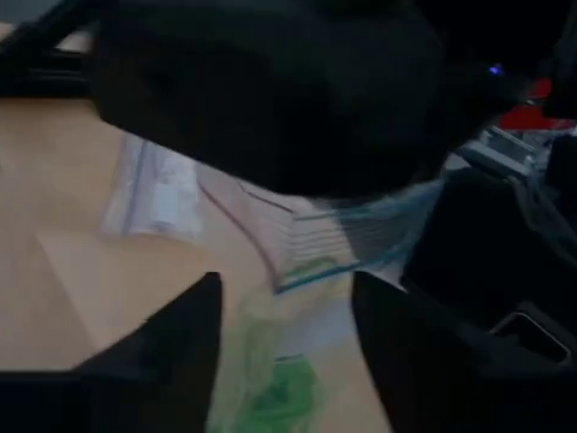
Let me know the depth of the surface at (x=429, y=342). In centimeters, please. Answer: ~7.0 centimeters
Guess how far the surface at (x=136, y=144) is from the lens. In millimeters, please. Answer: ~356 millimeters
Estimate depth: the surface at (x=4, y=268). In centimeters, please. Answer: ~21.0 centimeters
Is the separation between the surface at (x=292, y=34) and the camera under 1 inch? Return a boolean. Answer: False
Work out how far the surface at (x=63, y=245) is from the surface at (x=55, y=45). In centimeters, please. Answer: ~21.3 centimeters
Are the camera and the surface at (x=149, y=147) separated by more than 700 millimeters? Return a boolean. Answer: False
